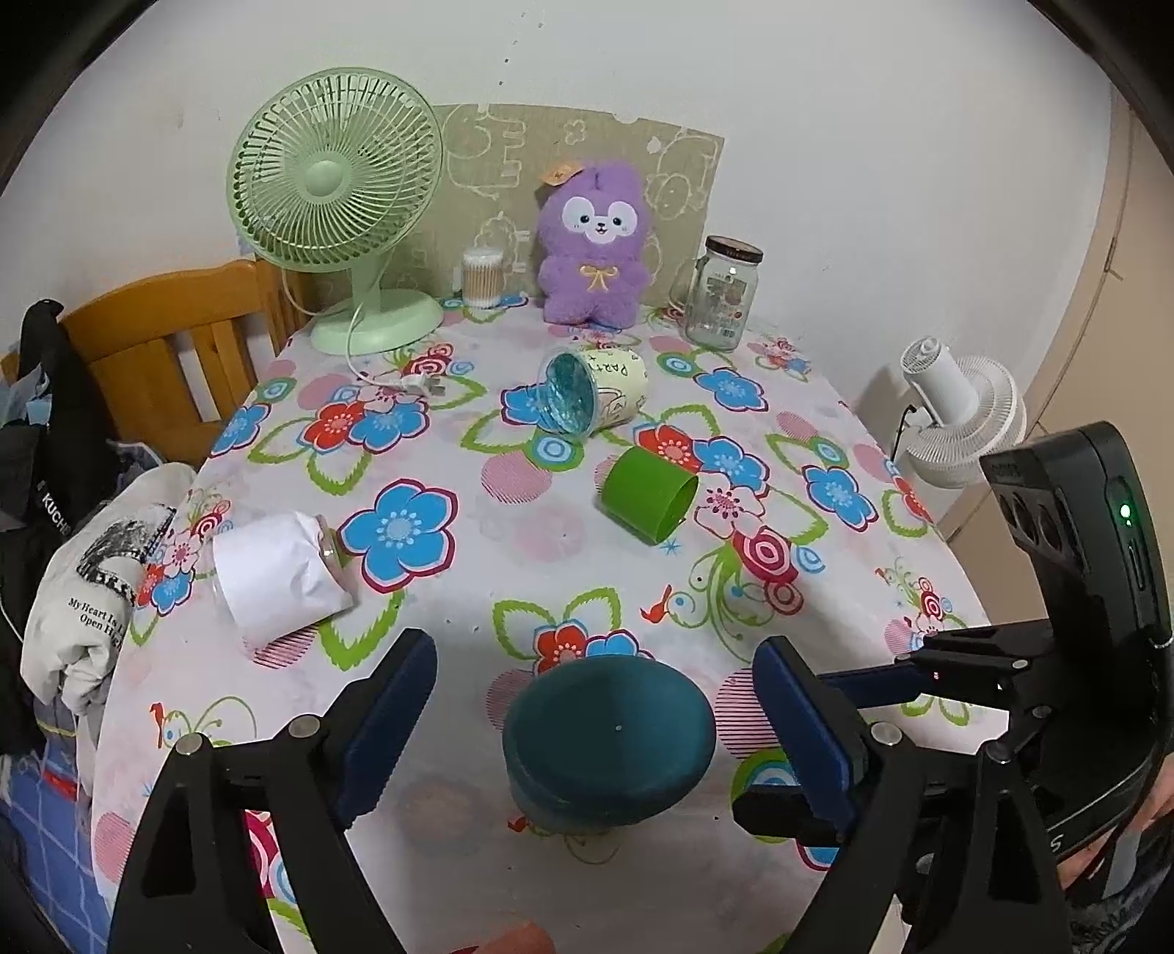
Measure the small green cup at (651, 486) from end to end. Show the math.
Actual size ≈ 5.1 cm
Endpoints: (628, 527), (667, 460)
Apparent size = √((667 - 628)² + (527 - 460)²) = 78 px
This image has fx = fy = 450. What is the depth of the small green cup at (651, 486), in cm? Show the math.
Distance from the camera = focal length · actual size / apparent size = 450 · 5.1 / 78 = 29.4 cm
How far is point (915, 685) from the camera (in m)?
0.147
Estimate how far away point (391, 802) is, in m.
0.171
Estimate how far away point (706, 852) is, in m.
0.172
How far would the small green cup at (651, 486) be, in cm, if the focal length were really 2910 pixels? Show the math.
Distance from the camera = focal length · actual size / apparent size = 2910 · 5.1 / 78 = 190.3 cm
